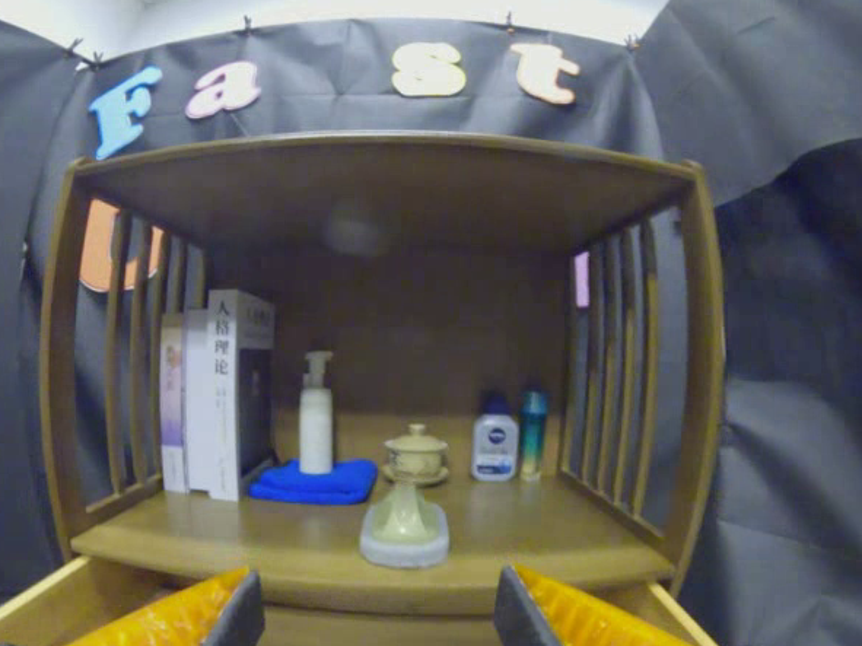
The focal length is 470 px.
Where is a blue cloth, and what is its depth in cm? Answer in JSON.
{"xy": [283, 484], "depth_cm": 54.0}
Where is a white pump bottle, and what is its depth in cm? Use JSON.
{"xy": [315, 397], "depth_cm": 63.2}
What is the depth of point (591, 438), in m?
0.554
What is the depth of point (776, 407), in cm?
70.1
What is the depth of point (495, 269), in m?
0.654
